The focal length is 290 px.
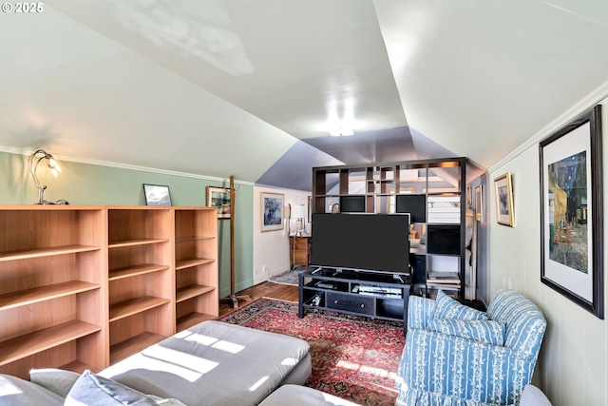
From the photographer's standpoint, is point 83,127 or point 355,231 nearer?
point 83,127

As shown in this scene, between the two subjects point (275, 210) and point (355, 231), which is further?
point (275, 210)

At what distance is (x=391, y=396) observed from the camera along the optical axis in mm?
2225

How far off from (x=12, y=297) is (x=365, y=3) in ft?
10.2

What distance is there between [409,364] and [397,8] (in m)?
1.86

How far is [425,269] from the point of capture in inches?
146

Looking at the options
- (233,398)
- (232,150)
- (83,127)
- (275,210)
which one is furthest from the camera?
(275,210)

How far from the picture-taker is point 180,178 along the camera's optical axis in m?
3.96

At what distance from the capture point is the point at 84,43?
180 cm

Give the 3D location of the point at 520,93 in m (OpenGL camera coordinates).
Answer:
(1.05, 0.53, -1.41)

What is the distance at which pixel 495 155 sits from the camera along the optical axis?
2.73 m

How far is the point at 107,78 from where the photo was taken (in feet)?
7.01

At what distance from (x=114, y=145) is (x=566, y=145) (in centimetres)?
346

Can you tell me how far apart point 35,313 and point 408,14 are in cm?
343

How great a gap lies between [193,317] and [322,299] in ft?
5.63

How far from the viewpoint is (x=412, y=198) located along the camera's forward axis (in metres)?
3.74

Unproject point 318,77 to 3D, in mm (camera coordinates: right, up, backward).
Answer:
(113, 959, -2213)

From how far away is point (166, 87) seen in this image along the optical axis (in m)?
2.44

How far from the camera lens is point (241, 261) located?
513 cm

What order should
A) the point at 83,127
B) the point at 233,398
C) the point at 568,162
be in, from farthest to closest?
the point at 83,127, the point at 233,398, the point at 568,162

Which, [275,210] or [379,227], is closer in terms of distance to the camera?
[379,227]

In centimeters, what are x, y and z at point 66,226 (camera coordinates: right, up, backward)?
(-218, -22, -266)

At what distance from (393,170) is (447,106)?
1712 mm
